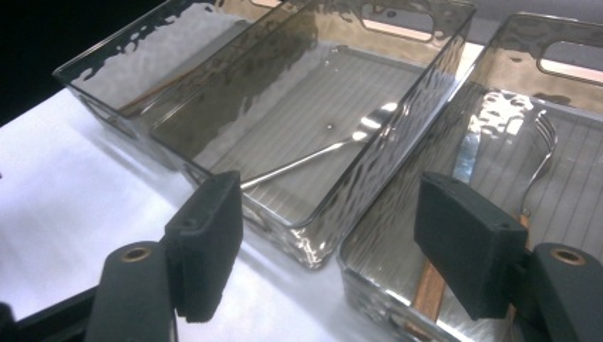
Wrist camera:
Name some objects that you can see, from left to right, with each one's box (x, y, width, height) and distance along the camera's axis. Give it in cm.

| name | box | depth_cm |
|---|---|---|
| clear plastic tray | [54, 0, 215, 168] | 38.1 |
| clear plastic tray | [152, 0, 323, 268] | 35.8 |
| clear plastic tray | [338, 14, 265, 327] | 29.7 |
| silver metal fork | [519, 110, 38, 118] | 27.2 |

